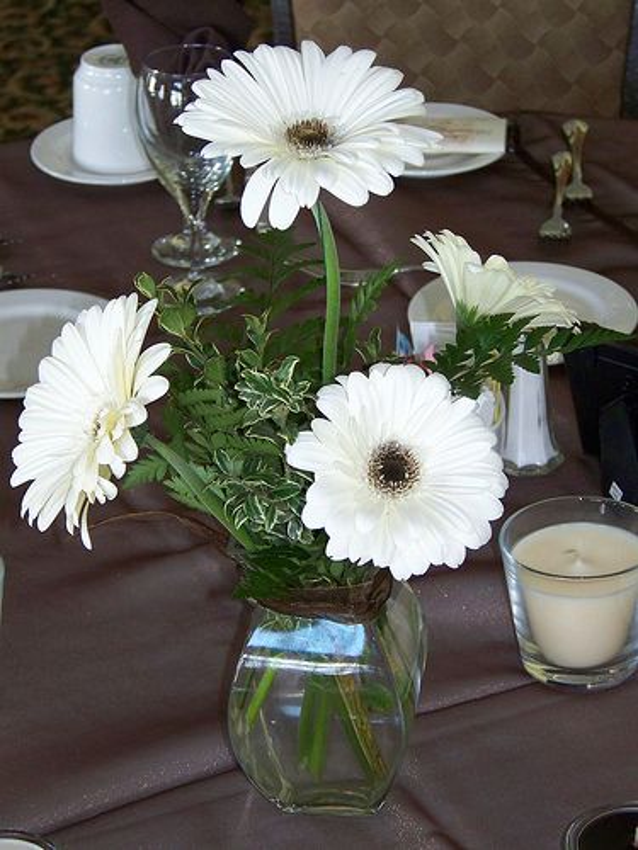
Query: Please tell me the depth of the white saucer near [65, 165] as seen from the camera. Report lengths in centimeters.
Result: Around 176.6 cm.
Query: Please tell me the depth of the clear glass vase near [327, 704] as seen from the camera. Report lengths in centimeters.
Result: Around 116.3 cm.
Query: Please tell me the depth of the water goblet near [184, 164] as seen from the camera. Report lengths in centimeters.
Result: Around 160.3 cm.
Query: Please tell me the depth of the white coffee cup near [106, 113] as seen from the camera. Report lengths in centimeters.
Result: Around 175.3 cm.
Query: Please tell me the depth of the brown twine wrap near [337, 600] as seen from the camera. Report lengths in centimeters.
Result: Around 113.0 cm.
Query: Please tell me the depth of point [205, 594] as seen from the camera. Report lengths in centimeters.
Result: Around 133.7 cm.
